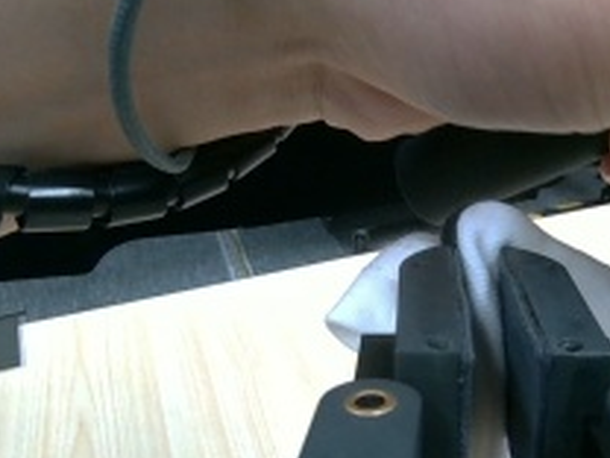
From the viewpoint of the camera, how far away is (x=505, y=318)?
11.0cm

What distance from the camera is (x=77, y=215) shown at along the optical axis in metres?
0.118

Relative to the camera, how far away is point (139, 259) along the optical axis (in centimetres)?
148.4

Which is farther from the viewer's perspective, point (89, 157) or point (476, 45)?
point (89, 157)

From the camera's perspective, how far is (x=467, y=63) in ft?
0.219

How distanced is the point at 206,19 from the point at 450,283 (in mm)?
58

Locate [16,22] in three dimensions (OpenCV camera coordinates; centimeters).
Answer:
(-4.2, -3.0, 10.4)

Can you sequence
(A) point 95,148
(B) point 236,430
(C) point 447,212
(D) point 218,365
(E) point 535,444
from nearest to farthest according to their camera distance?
(E) point 535,444 < (A) point 95,148 < (C) point 447,212 < (B) point 236,430 < (D) point 218,365

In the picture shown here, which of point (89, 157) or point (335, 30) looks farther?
point (89, 157)

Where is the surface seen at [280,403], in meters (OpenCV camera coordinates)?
(-0.012, 0.093, 0.343)

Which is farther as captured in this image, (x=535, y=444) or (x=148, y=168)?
(x=148, y=168)

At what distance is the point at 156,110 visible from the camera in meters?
0.112

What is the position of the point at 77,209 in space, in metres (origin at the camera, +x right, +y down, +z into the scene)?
(-0.038, -0.003, 0.117)

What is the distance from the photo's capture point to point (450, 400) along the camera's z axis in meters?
0.092

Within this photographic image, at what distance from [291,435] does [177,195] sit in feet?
0.758

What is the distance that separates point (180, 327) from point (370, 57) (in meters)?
0.346

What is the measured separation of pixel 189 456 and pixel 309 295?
13.6 cm

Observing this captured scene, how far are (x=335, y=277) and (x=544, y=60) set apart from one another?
376 millimetres

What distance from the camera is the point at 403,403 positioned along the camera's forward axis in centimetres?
8.3

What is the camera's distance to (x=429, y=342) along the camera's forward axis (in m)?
0.095

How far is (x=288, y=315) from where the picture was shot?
1.328 ft

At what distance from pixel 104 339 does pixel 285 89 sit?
33.2 centimetres

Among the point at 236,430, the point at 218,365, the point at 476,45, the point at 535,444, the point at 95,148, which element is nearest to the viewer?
the point at 476,45
